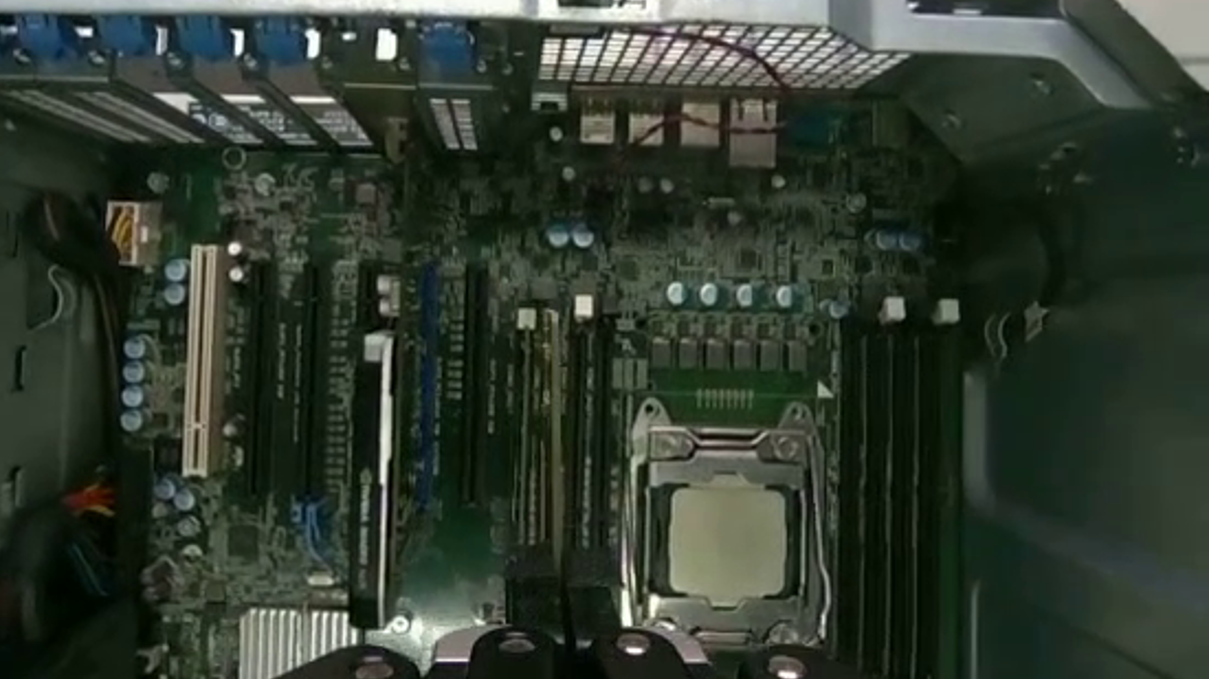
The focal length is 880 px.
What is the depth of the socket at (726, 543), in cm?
32.6
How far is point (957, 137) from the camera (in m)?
0.279
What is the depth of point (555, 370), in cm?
32.8
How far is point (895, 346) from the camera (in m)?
0.330
